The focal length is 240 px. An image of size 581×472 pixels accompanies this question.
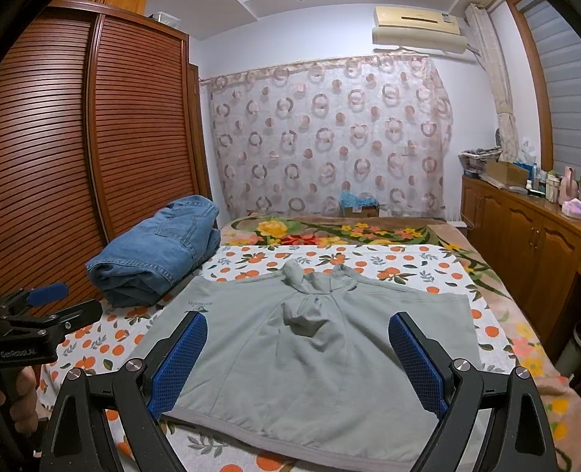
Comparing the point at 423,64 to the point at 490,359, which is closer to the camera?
the point at 490,359

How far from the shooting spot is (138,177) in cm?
105.0

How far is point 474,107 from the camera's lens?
1680 millimetres

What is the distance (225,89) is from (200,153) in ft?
3.244

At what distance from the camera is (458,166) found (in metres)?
1.811

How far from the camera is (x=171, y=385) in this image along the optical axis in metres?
0.077

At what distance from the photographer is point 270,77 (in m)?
2.021

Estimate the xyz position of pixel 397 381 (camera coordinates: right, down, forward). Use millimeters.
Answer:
(127, 168, 249)

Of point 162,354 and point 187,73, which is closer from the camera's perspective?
point 162,354

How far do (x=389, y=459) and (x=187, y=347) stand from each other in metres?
0.203

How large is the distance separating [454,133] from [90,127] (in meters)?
2.469

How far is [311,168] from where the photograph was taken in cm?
208.4

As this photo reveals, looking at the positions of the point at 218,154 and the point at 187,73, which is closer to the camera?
the point at 187,73

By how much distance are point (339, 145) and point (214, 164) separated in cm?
111.9

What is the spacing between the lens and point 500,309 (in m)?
0.481

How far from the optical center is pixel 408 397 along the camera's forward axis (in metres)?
0.223

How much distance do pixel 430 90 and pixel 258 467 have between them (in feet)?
8.262

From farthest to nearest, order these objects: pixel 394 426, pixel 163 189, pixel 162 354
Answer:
pixel 163 189 > pixel 394 426 > pixel 162 354

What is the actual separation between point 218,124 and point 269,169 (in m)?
0.682

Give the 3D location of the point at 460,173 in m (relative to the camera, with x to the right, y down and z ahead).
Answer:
(1.446, -0.565, 1.814)

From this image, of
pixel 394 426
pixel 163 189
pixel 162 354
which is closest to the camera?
pixel 162 354

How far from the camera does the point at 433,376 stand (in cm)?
7.0

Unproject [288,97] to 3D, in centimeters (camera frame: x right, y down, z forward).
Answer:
(-1.2, -121.5, 202.0)
